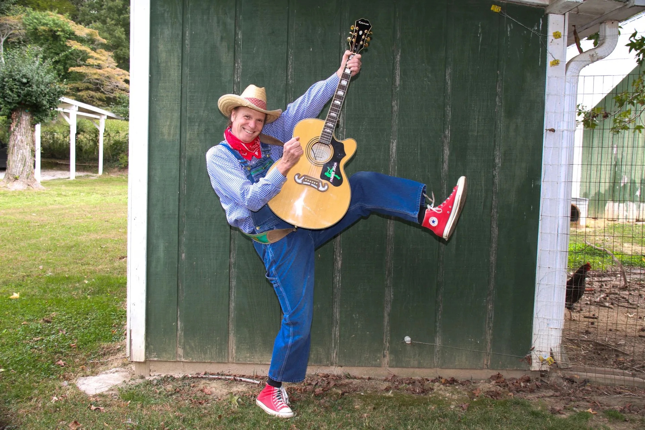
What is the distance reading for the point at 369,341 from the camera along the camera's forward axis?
11.3ft

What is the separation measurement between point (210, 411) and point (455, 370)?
1669 mm

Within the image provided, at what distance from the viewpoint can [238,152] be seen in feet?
8.93

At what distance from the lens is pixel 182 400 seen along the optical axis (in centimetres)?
302

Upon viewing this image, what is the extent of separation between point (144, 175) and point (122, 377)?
136cm

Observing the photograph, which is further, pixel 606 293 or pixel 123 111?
pixel 123 111

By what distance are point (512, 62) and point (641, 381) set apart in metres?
2.27

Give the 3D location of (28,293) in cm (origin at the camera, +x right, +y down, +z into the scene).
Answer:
(-286, 77, 490)

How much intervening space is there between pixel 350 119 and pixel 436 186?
2.41 ft

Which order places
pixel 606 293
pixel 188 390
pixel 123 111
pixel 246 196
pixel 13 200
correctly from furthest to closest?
pixel 123 111, pixel 13 200, pixel 606 293, pixel 188 390, pixel 246 196

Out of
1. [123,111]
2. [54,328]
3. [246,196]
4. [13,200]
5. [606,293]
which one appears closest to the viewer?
[246,196]

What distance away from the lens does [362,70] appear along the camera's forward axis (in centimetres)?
334

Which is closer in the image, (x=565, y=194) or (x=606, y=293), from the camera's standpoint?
(x=565, y=194)

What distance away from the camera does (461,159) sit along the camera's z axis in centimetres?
338

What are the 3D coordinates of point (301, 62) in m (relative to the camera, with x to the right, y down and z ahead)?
(-0.14, -1.00, 3.31)

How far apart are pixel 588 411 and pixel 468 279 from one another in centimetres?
103

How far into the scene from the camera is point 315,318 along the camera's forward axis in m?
3.43

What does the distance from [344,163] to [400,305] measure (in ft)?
3.91

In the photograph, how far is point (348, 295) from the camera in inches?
135

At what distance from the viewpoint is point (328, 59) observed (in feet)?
10.8

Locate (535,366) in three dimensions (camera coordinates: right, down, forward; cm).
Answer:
(145, 103, 342)

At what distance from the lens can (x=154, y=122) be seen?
10.8 feet

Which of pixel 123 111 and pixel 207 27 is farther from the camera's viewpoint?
pixel 123 111
